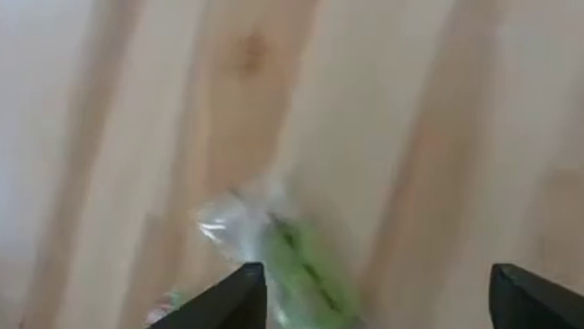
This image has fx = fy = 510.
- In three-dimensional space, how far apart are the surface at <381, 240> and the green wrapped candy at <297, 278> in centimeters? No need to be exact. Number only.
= 4
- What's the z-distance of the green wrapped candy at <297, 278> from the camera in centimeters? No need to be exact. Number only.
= 19
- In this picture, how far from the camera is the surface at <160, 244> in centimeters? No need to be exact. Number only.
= 20
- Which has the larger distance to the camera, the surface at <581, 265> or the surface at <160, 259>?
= surface at <160, 259>
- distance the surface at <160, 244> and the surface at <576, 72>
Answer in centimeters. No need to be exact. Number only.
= 16
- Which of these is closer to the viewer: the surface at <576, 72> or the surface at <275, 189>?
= surface at <576, 72>
